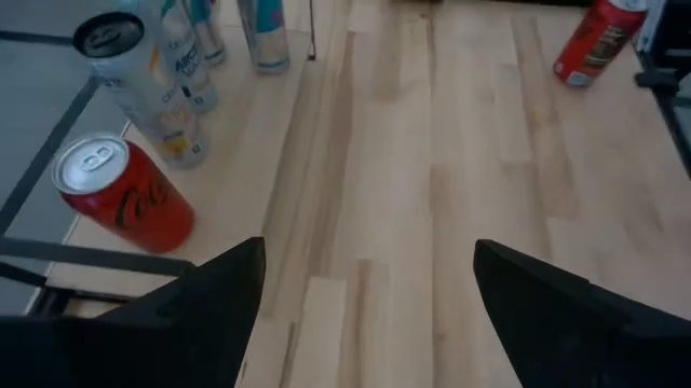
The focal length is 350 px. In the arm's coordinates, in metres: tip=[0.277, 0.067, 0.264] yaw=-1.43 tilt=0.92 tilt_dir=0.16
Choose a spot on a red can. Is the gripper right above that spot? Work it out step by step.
Red can: at (113, 186)
Where the gripper would land: (366, 370)
Gap right in the picture ≈ -0.181 m
Gap up in the picture ≈ 0.097 m
Picture right, in the arm's axes = (cos(yaw), sin(yaw)) = (cos(-1.43), sin(-1.43)) = (0.140, -0.990)
Picture up, in the arm's axes = (-sin(yaw), cos(yaw)) = (0.990, 0.140)
Move = gap right × picture right + gap up × picture up = -0.181 × (0.140, -0.990) + 0.097 × (0.990, 0.140) = (0.071, 0.193) m
Target = tip + move = (0.277, 0.067) + (0.071, 0.193) = (0.348, 0.260) m
Distance to move = √(0.071² + 0.193²) = 0.206 m
Lined up (within 0.02 m)? 0.206 ≥ 0.02, so no
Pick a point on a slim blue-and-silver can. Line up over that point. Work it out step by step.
Slim blue-and-silver can: at (272, 25)
Where the gripper would land: (366, 370)
Gap right in the picture ≈ -0.103 m
Gap up in the picture ≈ 0.350 m
Picture right, in the arm's axes = (cos(yaw), sin(yaw)) = (cos(-1.43), sin(-1.43)) = (0.140, -0.990)
Picture up, in the arm's axes = (-sin(yaw), cos(yaw)) = (0.990, 0.140)
Move = gap right × picture right + gap up × picture up = -0.103 × (0.140, -0.990) + 0.350 × (0.990, 0.140) = (0.332, 0.151) m
Target = tip + move = (0.277, 0.067) + (0.332, 0.151) = (0.609, 0.218) m
Distance to move = √(0.332² + 0.151²) = 0.365 m
Lined up already (within 0.02 m)? 0.365 ≥ 0.02, so no
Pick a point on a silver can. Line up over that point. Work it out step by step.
Silver can: at (113, 42)
Where the gripper would land: (366, 370)
Gap right in the picture ≈ -0.196 m
Gap up in the picture ≈ 0.207 m
Picture right, in the arm's axes = (cos(yaw), sin(yaw)) = (cos(-1.43), sin(-1.43)) = (0.140, -0.990)
Picture up, in the arm's axes = (-sin(yaw), cos(yaw)) = (0.990, 0.140)
Move = gap right × picture right + gap up × picture up = -0.196 × (0.140, -0.990) + 0.207 × (0.990, 0.140) = (0.177, 0.223) m
Target = tip + move = (0.277, 0.067) + (0.177, 0.223) = (0.454, 0.290) m
Distance to move = √(0.177² + 0.223²) = 0.285 m
Lined up already (within 0.02 m)? 0.285 ≥ 0.02, so no
